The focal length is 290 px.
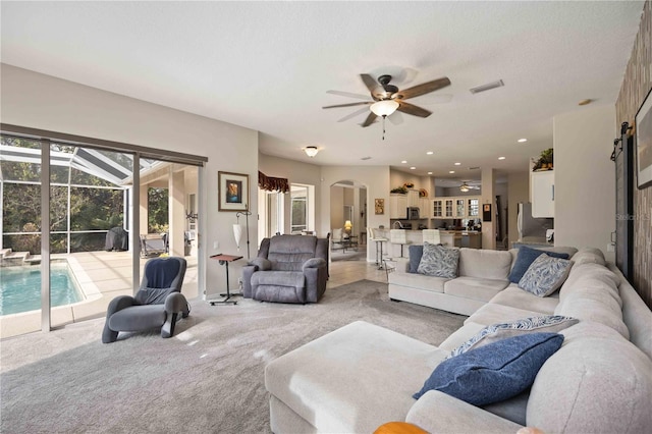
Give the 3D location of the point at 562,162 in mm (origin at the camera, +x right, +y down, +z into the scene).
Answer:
(3419, -787, 4145)

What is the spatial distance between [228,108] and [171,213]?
1887 mm

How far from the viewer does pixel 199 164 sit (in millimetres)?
4480

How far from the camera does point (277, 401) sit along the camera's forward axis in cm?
164

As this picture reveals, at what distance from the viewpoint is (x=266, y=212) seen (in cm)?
790

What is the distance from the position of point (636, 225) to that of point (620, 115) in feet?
5.65

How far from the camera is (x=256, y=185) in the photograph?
5.20m

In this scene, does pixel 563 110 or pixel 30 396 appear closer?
pixel 30 396

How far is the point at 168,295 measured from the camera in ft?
10.5

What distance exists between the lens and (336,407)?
50.8 inches

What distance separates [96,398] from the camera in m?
2.05

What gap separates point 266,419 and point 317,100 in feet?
11.2

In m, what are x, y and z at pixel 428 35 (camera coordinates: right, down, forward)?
(0.85, -1.51, 2.39)

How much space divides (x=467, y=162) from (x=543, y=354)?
313 inches

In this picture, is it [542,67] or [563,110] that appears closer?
[542,67]

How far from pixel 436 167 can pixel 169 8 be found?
8.25 meters

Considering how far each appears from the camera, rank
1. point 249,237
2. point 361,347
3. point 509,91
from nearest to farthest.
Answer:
point 361,347
point 509,91
point 249,237

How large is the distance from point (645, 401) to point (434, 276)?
11.5 ft

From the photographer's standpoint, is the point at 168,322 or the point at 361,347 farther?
the point at 168,322

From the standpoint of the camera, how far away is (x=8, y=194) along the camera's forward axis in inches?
125

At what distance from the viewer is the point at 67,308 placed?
12.3 feet

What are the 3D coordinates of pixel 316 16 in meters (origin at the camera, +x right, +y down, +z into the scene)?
(-0.07, -1.52, 2.18)

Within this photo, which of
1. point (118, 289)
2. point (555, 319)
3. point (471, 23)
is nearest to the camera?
point (555, 319)
